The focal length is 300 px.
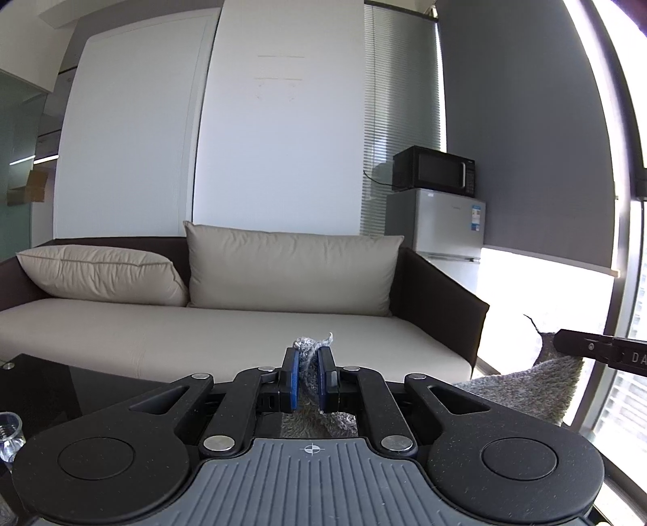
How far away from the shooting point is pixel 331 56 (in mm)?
1392

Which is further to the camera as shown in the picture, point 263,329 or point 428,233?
point 428,233

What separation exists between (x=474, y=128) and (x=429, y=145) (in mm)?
476

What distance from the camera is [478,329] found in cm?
83.9

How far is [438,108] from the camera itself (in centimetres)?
191.4

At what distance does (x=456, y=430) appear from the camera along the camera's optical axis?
62 millimetres

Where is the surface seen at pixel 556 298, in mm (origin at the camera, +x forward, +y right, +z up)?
(1017, 1103, -64)

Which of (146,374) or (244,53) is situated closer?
(146,374)

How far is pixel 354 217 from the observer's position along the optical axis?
1578mm

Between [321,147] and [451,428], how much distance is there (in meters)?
1.63

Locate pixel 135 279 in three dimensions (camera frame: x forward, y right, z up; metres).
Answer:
(1.116, -0.732, 0.018)

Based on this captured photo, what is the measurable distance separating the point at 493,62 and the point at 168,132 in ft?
6.45

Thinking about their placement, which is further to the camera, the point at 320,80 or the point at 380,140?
the point at 380,140

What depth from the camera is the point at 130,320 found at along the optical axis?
0.99m

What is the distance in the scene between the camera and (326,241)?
1311mm

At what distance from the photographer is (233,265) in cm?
124.7

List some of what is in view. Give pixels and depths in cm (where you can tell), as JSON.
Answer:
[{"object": "black microwave", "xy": [434, 172], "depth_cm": 154.7}, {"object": "grey towel", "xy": [521, 386]}, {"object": "clear cup", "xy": [8, 434]}, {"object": "small fridge", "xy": [438, 226], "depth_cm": 148.4}, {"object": "beige sofa", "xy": [227, 336], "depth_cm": 97.6}]

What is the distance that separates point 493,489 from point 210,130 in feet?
5.75
